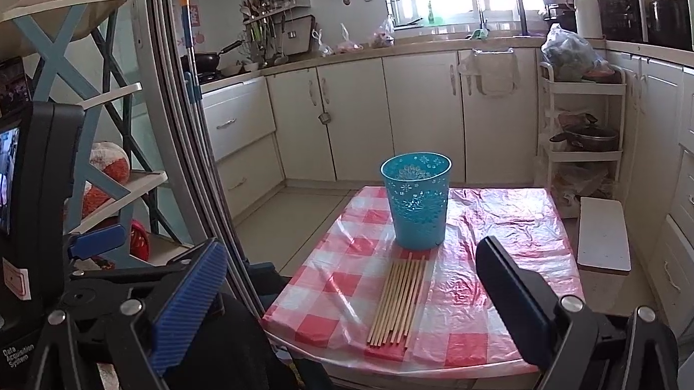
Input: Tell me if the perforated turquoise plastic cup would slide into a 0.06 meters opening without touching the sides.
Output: No.
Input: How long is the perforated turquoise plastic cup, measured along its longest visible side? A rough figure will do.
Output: 0.20 meters.
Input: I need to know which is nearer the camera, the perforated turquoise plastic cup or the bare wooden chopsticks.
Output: The bare wooden chopsticks.
